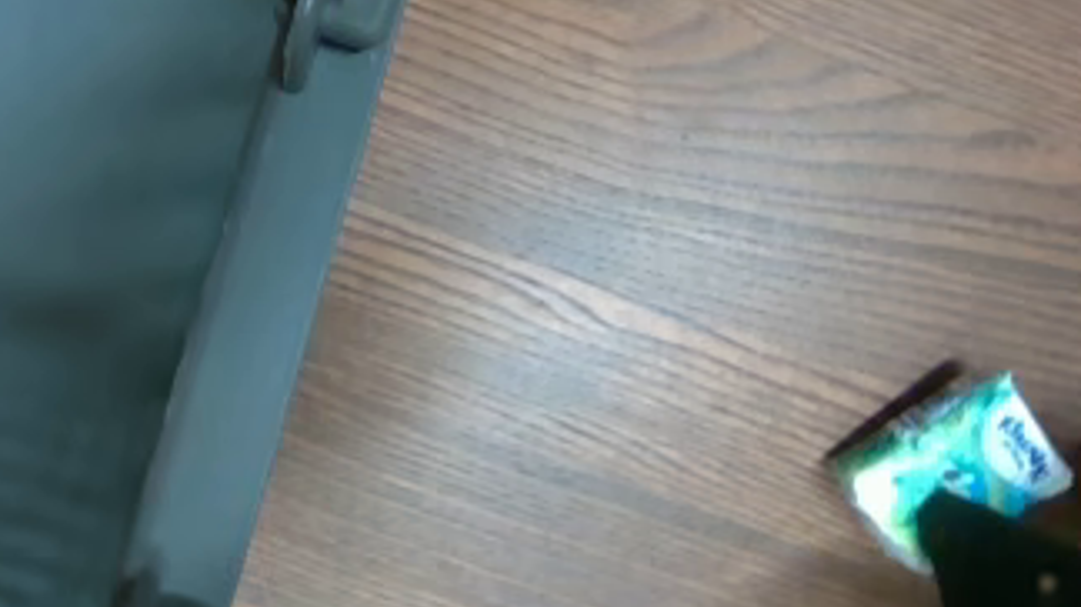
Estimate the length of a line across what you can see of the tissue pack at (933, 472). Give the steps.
Real size ≈ 7.6 cm
Endpoints: (861, 517), (1032, 412)
Apparent size = √((1032 - 861)² + (517 - 412)²) = 201 px
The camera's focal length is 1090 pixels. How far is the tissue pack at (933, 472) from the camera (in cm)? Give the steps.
Depth = focal length · real size / apparent size = 1090 · 7.6 / 201 = 41.2 cm
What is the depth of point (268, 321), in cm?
15.5
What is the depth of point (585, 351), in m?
0.433
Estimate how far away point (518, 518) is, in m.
0.427
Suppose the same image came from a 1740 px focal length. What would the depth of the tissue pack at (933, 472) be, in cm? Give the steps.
Depth = focal length · real size / apparent size = 1740 · 7.6 / 201 = 65.8 cm
